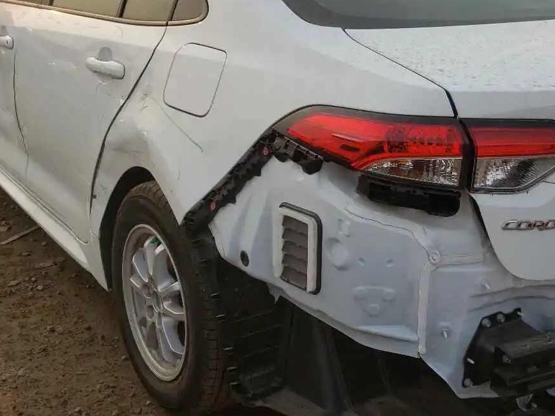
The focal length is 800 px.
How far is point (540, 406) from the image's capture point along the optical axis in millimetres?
2016

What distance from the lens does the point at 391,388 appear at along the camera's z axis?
2.05m

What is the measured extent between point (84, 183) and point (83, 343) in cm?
68

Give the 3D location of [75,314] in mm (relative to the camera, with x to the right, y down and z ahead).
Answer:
(-829, 439, 3385)

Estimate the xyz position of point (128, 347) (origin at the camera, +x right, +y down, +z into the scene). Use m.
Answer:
(-0.52, 0.49, 2.85)

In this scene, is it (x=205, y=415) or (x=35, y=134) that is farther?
(x=35, y=134)

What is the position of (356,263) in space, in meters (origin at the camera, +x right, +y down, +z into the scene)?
(0.18, 0.13, 1.79)

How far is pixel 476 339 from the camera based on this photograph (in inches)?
71.3

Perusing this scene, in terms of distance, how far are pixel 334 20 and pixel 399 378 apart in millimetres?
938

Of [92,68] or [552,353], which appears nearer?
[552,353]

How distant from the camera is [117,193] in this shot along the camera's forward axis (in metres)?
2.69

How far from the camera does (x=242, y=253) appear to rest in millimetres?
2057

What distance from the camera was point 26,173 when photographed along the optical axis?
3.51m

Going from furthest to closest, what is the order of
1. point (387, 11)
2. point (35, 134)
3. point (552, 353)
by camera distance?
point (35, 134) > point (387, 11) > point (552, 353)

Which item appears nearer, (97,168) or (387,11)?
(387,11)

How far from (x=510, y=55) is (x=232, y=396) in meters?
1.29

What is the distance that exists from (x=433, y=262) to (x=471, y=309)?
0.15 metres

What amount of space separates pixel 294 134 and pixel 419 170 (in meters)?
0.32

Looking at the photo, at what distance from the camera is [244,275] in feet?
7.25

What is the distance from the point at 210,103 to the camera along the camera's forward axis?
84.4 inches

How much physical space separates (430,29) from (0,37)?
7.04ft

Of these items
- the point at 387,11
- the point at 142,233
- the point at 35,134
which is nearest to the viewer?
the point at 387,11

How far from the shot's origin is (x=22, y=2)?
3401 mm
